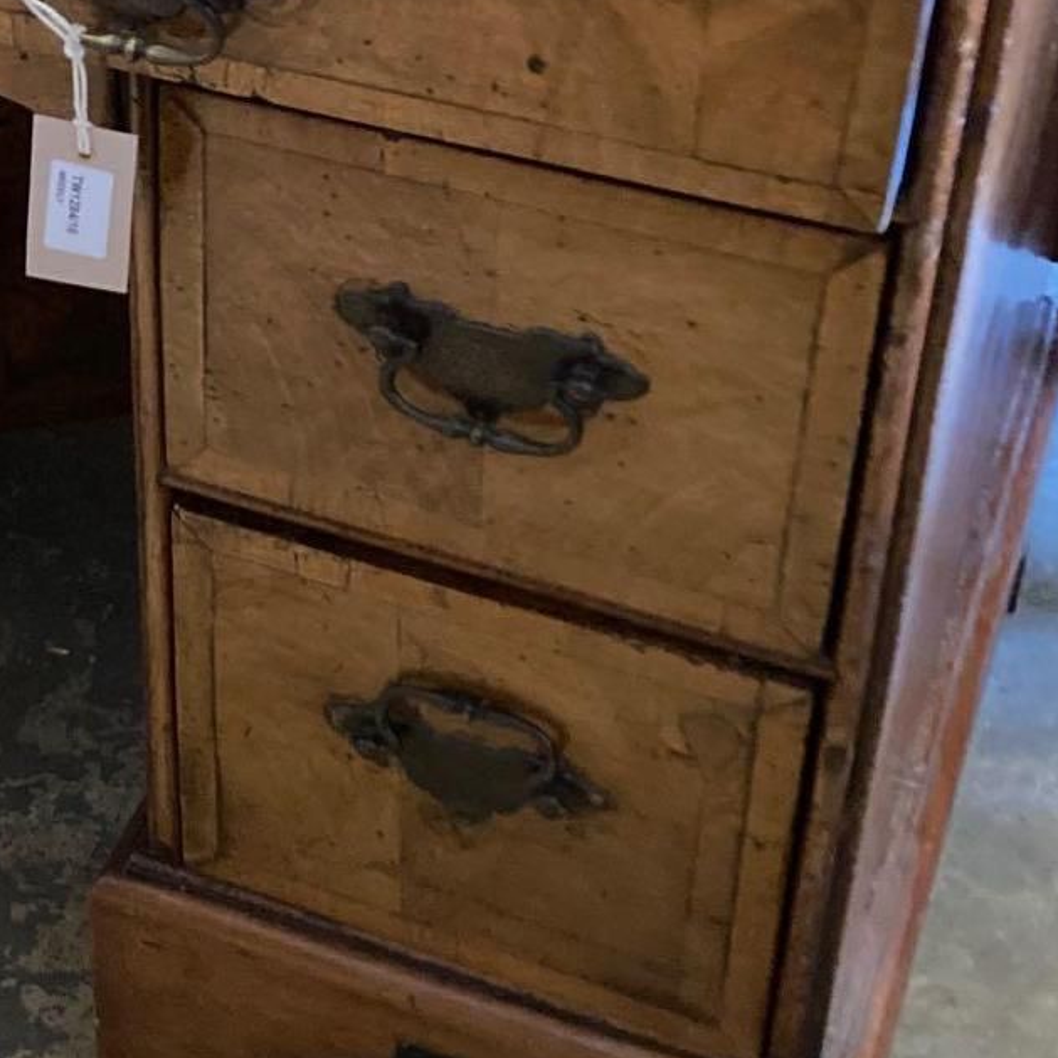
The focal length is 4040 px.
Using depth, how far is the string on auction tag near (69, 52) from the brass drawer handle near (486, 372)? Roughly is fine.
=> about 16 cm
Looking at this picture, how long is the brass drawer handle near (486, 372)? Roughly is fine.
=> about 10 cm
